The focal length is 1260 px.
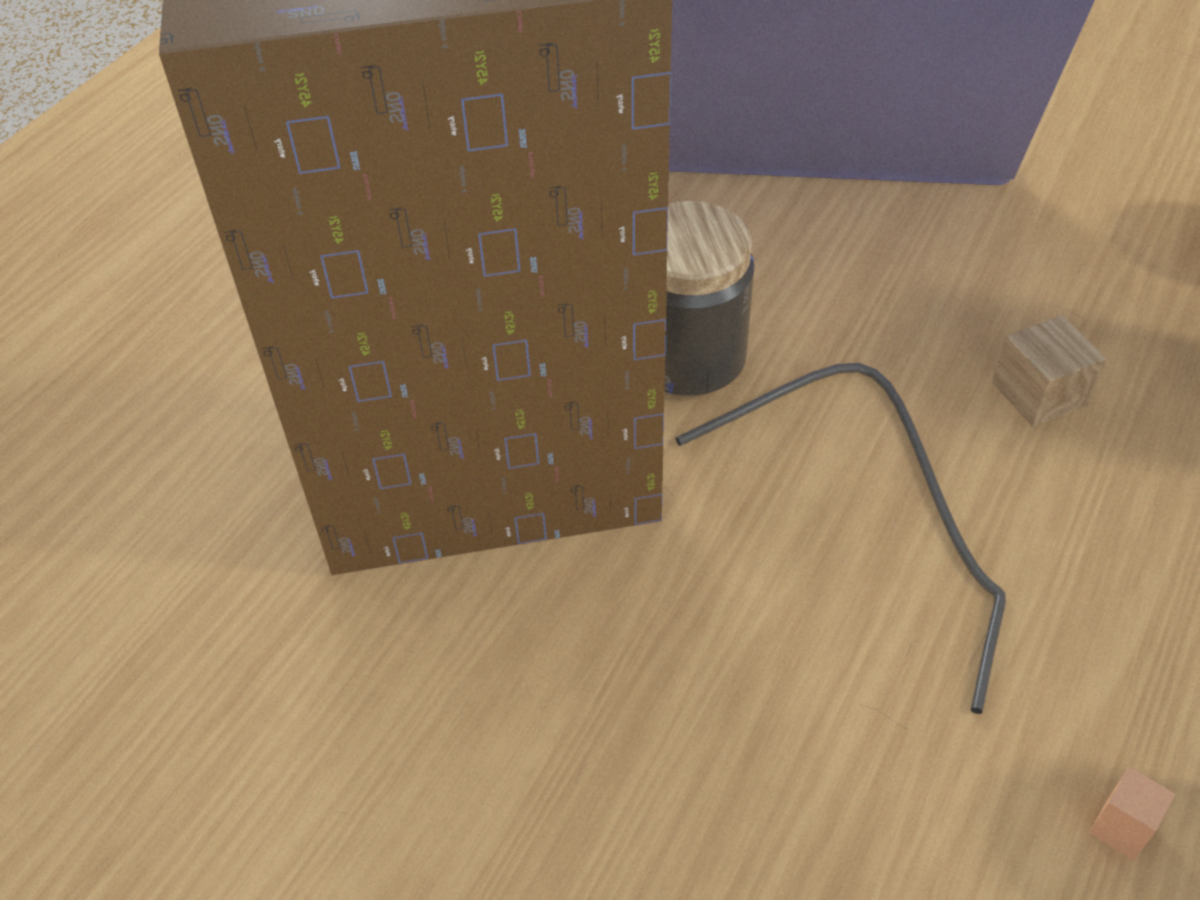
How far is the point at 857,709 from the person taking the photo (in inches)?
23.94

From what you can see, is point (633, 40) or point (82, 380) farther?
point (82, 380)

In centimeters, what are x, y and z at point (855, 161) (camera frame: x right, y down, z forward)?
(17.1, -19.3, 84.7)

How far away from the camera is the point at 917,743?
59.6cm

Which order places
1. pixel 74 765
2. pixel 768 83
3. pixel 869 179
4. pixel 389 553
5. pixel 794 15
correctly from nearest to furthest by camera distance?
pixel 74 765
pixel 389 553
pixel 794 15
pixel 768 83
pixel 869 179

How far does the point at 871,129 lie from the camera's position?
0.81m

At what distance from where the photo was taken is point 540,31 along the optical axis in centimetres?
44.7

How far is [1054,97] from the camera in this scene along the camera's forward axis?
3.026ft

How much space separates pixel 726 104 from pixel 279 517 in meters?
0.38

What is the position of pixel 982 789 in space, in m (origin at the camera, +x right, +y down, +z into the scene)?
(0.176, 0.156, 0.580)

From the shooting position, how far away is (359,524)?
637mm

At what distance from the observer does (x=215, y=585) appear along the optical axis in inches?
26.14

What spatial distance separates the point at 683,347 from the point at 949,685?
0.753 feet

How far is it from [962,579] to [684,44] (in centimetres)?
35.0

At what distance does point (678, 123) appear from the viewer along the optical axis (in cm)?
82.4

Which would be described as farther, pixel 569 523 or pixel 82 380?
pixel 82 380

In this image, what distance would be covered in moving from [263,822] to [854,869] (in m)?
0.27
